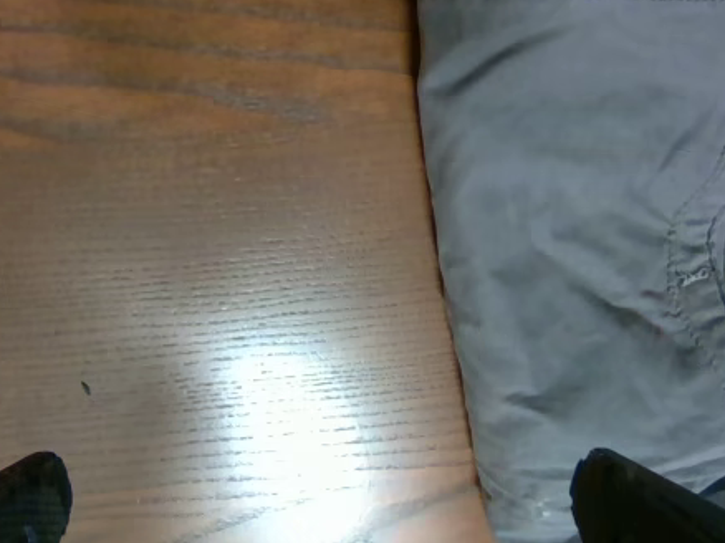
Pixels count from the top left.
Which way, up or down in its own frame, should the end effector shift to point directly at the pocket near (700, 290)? Shift down.
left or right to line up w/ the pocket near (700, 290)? It's right for the pocket near (700, 290).
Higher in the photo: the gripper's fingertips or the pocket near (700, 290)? The pocket near (700, 290) is higher in the photo.
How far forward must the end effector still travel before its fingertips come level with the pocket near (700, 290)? 0.174 m.
